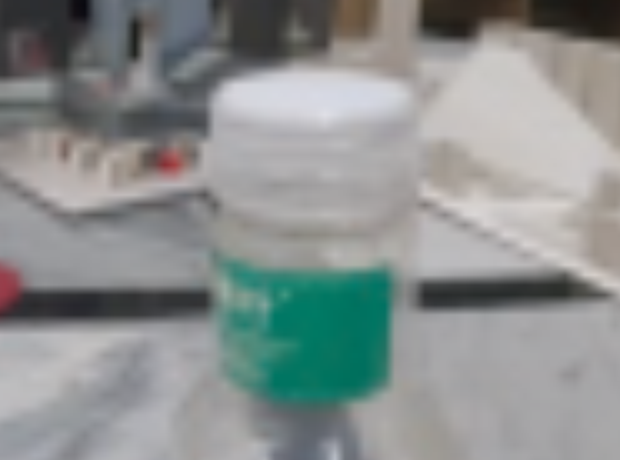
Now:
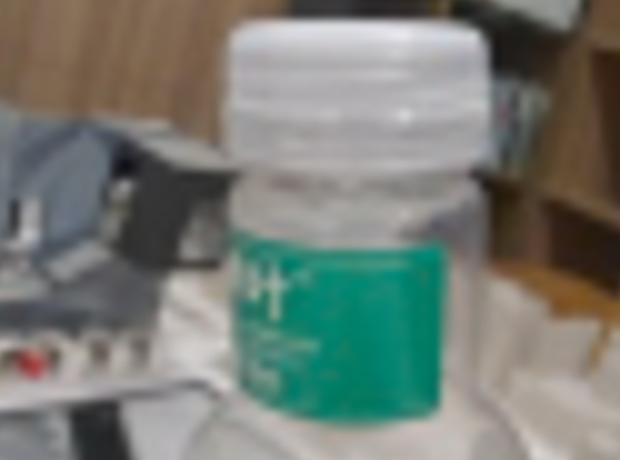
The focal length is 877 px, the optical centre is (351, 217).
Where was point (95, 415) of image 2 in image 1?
hidden
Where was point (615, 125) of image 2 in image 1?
out of view
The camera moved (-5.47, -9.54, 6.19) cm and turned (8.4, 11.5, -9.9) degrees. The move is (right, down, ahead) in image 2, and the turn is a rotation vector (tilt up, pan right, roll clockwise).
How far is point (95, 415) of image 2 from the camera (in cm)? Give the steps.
Same point in image 1: hidden, so can't triangulate
Depth ≈ 64.1 cm
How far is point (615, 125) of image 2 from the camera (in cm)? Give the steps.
Same point in image 1: out of view, so can't triangulate
Depth ≈ 278.2 cm
